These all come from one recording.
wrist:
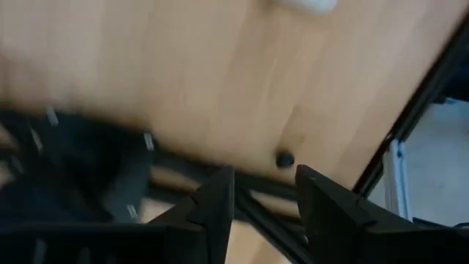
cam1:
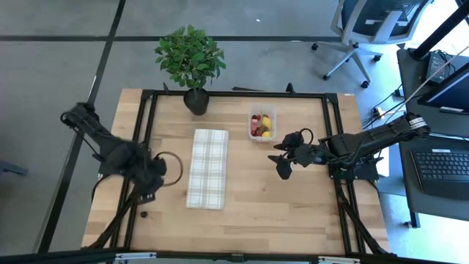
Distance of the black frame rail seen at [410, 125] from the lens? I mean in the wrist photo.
Around 32.6 cm
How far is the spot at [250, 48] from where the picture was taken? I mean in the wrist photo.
Around 27.6 cm
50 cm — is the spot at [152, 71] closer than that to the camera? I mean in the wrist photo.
Yes
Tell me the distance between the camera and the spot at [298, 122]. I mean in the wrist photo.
Around 31.5 cm
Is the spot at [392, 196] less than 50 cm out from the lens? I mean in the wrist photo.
Yes
